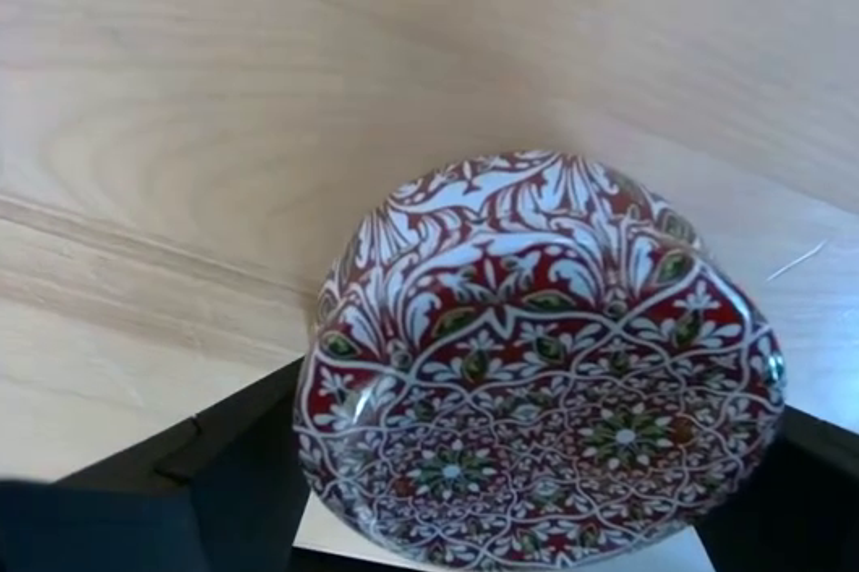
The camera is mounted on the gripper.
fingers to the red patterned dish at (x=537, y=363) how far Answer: 4.6 centimetres
